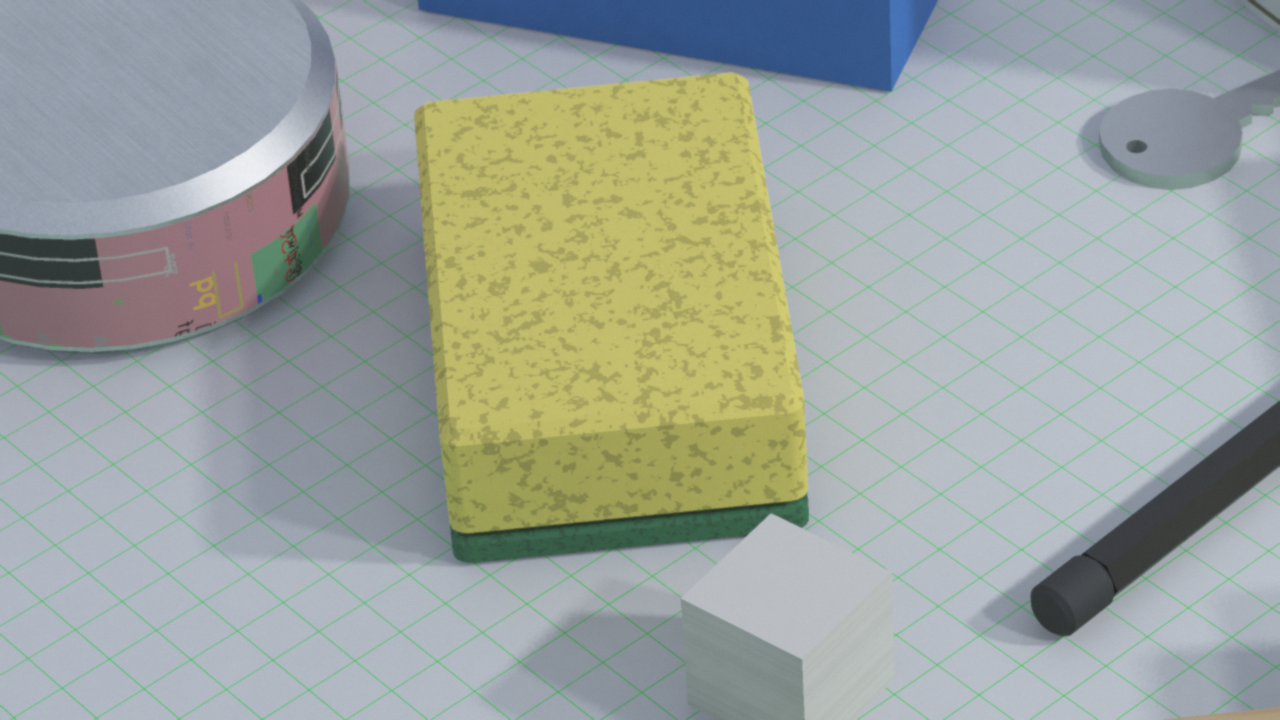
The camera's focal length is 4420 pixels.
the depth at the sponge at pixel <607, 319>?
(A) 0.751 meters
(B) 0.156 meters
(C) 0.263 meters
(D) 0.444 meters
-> (A)
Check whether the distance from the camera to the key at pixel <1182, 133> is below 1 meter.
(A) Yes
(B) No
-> (A)
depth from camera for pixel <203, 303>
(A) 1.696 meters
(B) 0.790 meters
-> (B)
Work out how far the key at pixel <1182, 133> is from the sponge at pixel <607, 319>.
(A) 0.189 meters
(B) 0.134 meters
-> (B)
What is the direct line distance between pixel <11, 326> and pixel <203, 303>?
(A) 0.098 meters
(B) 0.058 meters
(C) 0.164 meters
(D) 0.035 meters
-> (D)
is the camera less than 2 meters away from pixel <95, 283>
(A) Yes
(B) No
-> (A)
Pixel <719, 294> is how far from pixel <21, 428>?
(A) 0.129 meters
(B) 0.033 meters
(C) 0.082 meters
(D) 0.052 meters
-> (A)
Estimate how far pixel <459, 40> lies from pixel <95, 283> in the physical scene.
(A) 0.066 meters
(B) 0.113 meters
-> (B)
